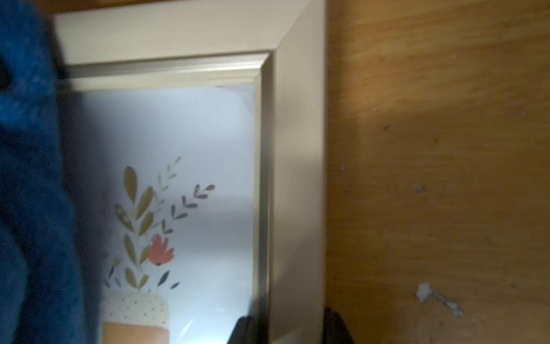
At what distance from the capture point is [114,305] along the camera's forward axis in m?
0.098

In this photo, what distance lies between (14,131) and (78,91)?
27 mm

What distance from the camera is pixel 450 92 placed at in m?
0.093

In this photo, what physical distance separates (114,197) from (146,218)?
0.015m

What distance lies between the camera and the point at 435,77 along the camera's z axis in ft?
0.309

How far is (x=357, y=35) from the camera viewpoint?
0.100m

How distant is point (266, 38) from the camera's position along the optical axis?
8.7 centimetres

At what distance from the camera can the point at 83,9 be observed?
0.122 metres

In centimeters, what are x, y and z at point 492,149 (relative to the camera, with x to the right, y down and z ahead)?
(7.3, -0.7, 9.0)

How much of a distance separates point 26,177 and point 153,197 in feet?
0.125

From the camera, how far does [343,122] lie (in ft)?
0.326

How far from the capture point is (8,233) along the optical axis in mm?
78

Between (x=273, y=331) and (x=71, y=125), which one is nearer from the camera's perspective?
(x=273, y=331)

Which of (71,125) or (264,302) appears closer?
(264,302)

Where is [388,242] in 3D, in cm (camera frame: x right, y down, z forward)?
(4.0, 2.3, 9.5)

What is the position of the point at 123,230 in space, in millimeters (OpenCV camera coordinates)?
(-57, 21, 100)

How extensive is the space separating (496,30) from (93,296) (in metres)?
0.168

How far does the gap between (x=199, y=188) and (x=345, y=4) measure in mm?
83

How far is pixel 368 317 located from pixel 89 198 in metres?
0.112

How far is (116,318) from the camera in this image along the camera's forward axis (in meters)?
0.098

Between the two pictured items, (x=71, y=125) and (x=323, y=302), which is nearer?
(x=323, y=302)
